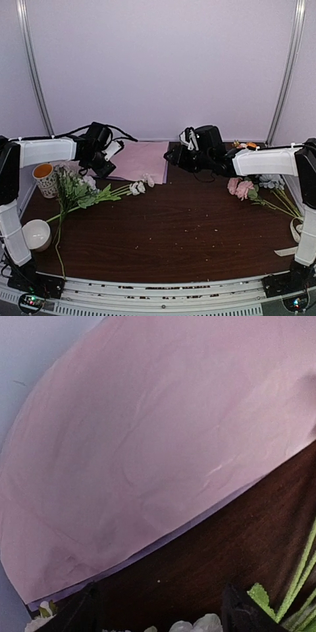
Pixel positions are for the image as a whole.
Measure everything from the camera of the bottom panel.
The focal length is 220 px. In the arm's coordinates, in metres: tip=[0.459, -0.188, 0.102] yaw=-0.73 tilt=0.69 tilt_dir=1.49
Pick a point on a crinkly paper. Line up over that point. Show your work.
Crinkly paper: at (154, 448)
Where the gripper would land: (209, 556)
Gap right in the picture ≈ -0.047 m
Gap up in the picture ≈ 0.093 m
Picture right, in the arm's axes = (cos(yaw), sin(yaw)) = (cos(-0.73), sin(-0.73)) = (0.745, -0.667)
Picture up, in the arm's axes = (-sin(yaw), cos(yaw)) = (0.667, 0.745)
Move = gap right · picture right + gap up · picture up = -0.047 · (0.745, -0.667) + 0.093 · (0.667, 0.745) = (0.027, 0.101) m
New position = tip + move = (0.459, -0.188) + (0.027, 0.101) = (0.486, -0.087) m
Distance to move = √(0.027² + 0.101²) = 0.105 m
Lined up to begin with (within 0.02 m)? 0.105 ≥ 0.02, so no
